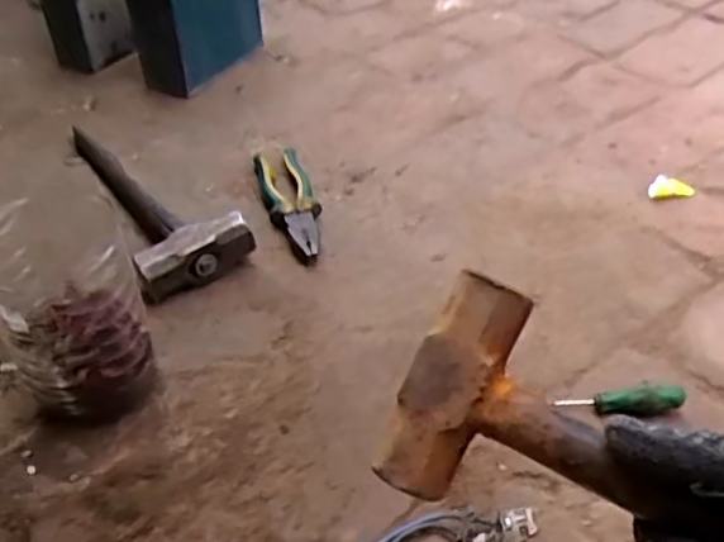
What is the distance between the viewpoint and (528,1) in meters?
1.257

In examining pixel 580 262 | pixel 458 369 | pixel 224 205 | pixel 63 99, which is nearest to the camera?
pixel 458 369

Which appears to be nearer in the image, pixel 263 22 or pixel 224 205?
pixel 224 205

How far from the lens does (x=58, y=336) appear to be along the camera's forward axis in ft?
1.788

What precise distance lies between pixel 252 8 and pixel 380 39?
0.641 ft

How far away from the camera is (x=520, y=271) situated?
72.8 cm

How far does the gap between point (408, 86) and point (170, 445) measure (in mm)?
612

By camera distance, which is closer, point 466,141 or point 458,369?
point 458,369

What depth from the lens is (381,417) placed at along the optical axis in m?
0.604

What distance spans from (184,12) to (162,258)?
487 mm

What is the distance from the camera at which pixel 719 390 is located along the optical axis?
0.626 m

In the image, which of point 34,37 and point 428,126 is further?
point 34,37

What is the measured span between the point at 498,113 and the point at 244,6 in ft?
1.355

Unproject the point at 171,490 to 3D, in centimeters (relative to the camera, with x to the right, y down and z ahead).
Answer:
(-14.0, 16.1, 55.2)

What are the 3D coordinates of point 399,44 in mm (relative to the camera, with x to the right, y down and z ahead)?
(56, -337, 1123)

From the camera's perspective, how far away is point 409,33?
3.770ft

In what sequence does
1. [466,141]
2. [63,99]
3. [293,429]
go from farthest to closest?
[63,99] → [466,141] → [293,429]

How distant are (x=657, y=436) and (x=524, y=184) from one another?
22.78 inches

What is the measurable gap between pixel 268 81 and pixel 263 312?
1.472 ft

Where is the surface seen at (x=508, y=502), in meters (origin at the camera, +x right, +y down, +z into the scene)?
(0.104, 0.165, 0.538)

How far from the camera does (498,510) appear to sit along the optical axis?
1.739 feet

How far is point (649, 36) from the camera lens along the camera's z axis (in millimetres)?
1125

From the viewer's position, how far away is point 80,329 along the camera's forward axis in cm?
54.9
